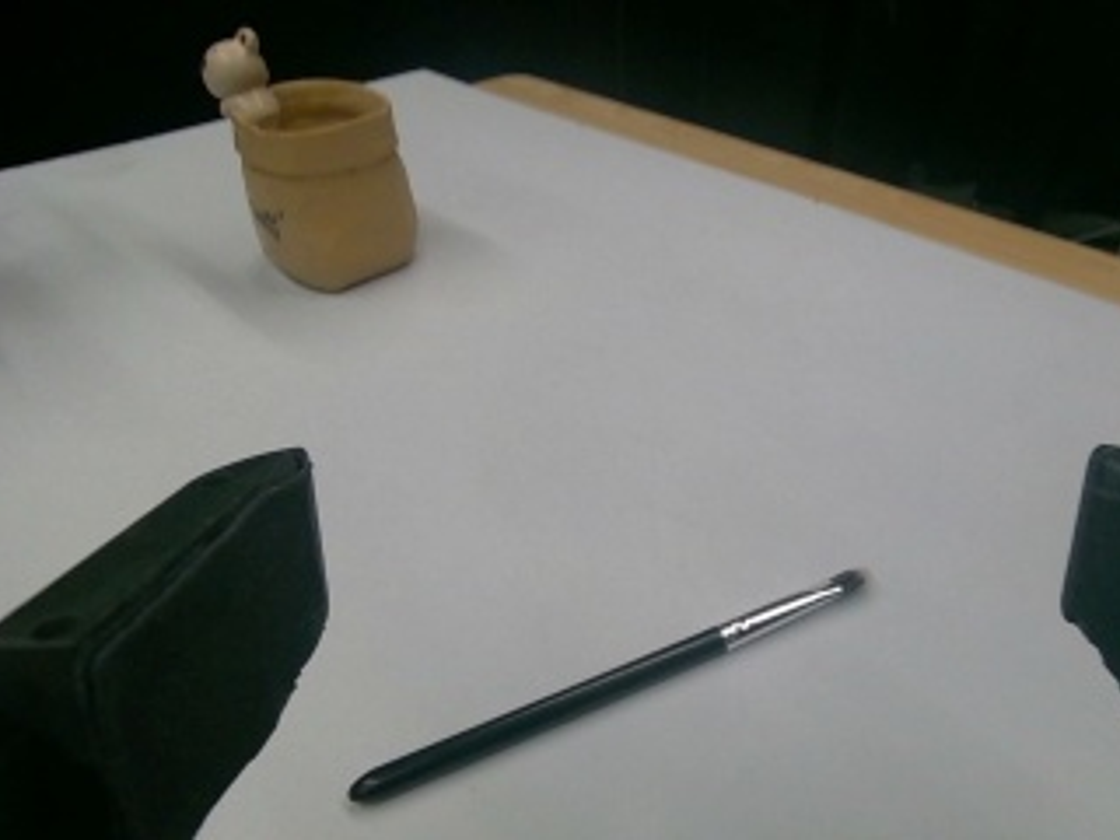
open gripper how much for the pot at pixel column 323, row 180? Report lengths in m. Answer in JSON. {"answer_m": 0.072}
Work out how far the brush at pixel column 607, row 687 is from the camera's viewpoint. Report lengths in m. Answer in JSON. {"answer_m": 0.201}
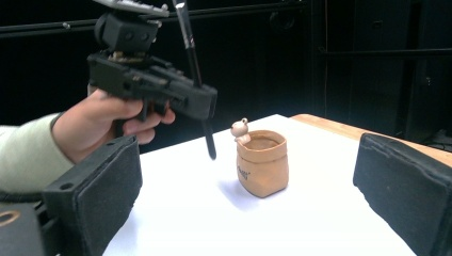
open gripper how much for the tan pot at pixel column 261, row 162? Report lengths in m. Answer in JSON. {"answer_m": 0.074}
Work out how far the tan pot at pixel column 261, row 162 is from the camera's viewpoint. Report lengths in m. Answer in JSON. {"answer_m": 0.313}
